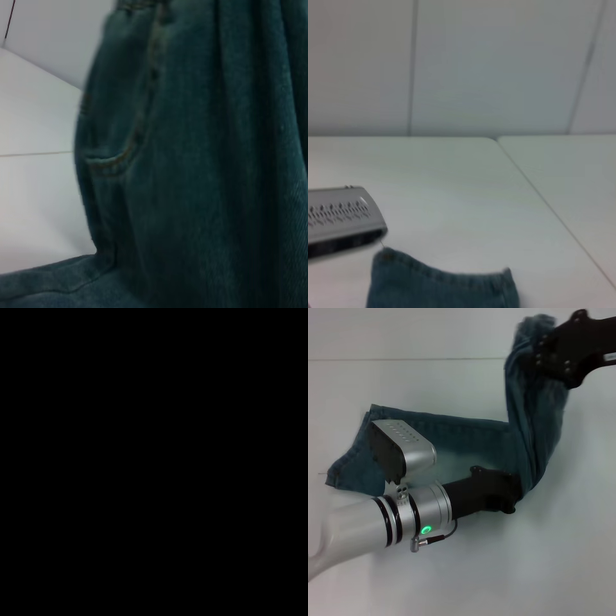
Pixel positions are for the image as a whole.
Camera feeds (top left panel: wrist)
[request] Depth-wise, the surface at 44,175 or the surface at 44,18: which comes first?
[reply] surface at 44,175
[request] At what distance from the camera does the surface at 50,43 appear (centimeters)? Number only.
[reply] 95.3
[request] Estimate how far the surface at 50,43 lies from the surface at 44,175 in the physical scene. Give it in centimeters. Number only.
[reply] 62.2
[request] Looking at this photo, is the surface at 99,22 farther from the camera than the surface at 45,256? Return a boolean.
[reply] true
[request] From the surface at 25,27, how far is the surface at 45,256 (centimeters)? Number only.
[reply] 83.8
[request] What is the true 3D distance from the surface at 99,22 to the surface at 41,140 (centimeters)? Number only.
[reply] 45.3
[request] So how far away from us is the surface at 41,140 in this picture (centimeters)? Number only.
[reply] 51.2
